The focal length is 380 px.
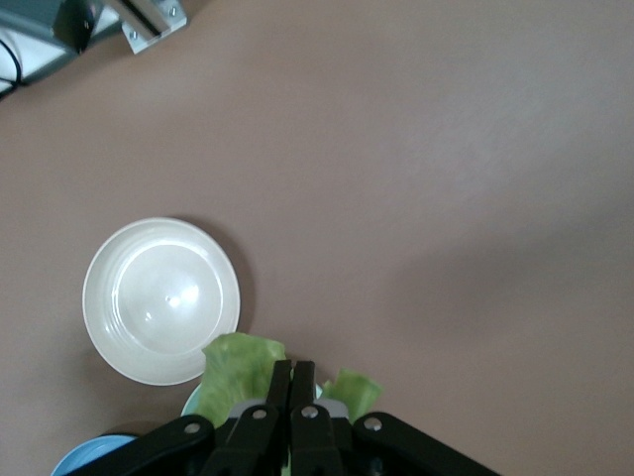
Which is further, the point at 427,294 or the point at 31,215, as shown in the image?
the point at 31,215

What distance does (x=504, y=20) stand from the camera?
43.5 cm

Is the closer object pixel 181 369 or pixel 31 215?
pixel 181 369

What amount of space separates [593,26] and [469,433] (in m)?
0.48

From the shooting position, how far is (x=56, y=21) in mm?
432

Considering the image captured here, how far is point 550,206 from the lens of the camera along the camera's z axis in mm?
428

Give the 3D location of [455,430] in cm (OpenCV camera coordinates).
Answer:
(15.6, 21.9, 43.6)

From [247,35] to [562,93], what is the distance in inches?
14.69

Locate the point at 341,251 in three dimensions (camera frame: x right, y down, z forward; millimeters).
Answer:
(26, 14, 451)

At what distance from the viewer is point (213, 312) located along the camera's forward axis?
45.1 centimetres

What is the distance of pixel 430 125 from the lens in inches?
17.42

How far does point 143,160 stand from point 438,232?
368 mm

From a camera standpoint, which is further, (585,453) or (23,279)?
(23,279)

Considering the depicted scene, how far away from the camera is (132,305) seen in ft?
1.50

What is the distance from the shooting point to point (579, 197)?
42.5cm

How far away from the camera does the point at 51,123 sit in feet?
1.60

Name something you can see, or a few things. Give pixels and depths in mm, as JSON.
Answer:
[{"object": "leaf", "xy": [243, 362], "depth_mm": 164}]

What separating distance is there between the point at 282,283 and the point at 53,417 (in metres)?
0.34
